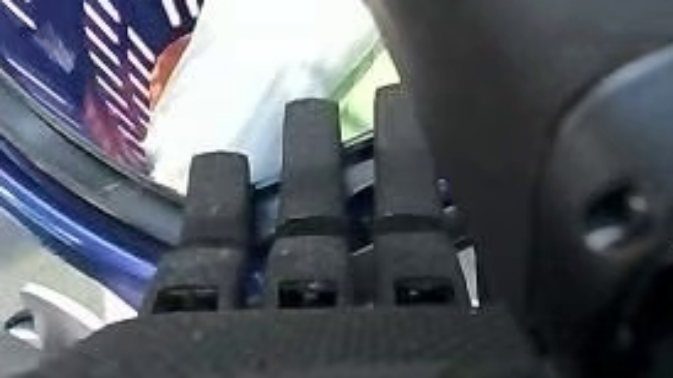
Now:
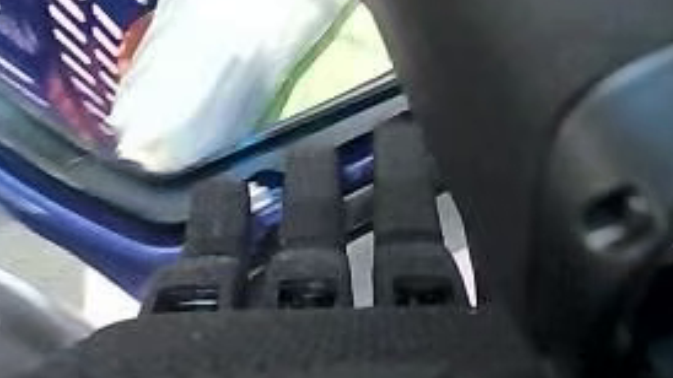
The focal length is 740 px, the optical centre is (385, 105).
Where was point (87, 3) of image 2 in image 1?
[121, 26]
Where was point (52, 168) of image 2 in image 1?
[87, 194]
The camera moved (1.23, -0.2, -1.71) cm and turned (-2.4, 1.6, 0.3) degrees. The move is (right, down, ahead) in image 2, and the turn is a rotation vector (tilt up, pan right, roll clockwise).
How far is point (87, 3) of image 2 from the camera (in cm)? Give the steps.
Same point in image 1: (121, 26)
Lens distortion: small
With the camera's turn undone = (121, 26) rotated by (2.4, -1.6, -0.3) degrees = (95, -5)
Shift in x = 95 - 87 = 8 px, too small to triangulate
Depth by eye ≈ 42.8 cm
